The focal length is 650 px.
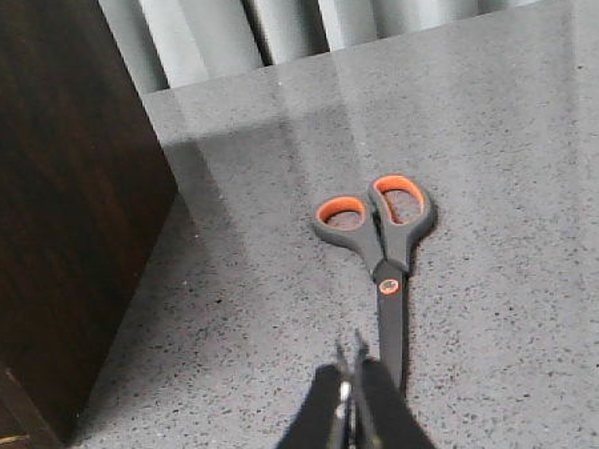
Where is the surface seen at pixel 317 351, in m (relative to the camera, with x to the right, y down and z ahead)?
(0.009, 0.065, 0.336)

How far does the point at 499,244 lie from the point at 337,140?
20.8cm

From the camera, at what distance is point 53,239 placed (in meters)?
0.345

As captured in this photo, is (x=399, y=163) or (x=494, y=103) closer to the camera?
(x=399, y=163)

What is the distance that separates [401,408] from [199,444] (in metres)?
0.233

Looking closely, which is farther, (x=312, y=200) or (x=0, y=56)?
(x=312, y=200)

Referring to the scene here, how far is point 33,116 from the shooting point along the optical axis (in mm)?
347

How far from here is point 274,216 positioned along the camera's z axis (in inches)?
18.18

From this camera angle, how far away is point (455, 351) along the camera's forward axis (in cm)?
30.9

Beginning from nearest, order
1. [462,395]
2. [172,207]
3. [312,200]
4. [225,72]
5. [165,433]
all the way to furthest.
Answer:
[462,395], [165,433], [312,200], [172,207], [225,72]

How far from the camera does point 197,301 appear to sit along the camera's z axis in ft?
1.309

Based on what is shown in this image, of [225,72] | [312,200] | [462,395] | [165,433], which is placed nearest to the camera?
[462,395]

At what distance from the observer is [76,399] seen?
33.9 cm

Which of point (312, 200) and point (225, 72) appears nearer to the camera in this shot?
point (312, 200)

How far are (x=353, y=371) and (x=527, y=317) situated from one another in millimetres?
231

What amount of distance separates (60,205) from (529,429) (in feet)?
0.843

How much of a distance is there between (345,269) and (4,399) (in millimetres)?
186

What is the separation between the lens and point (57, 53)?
381 millimetres

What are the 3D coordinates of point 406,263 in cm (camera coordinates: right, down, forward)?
(6.0, 2.2, 36.4)

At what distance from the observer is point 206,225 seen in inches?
18.69

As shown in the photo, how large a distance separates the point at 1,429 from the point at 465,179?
30.6 cm

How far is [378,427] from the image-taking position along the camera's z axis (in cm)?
8.7

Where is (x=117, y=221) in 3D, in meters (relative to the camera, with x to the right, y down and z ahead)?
(-0.113, -0.002, 0.419)
